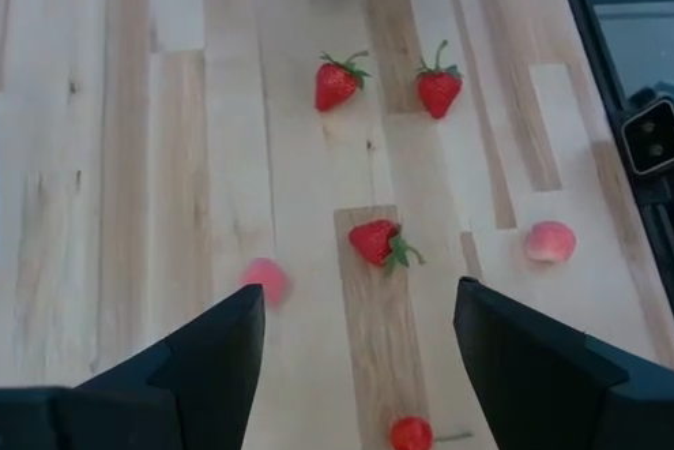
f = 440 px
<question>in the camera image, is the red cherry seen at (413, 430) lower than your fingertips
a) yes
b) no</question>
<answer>a</answer>
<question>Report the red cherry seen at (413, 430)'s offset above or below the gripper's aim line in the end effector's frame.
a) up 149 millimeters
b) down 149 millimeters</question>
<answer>b</answer>
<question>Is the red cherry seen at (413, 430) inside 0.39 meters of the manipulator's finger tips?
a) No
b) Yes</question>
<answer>b</answer>
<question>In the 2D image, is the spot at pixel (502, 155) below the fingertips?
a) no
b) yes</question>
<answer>a</answer>
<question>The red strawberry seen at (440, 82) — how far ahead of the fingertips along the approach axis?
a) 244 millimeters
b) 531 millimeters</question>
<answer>a</answer>
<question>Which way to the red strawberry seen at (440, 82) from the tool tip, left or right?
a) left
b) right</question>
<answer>b</answer>
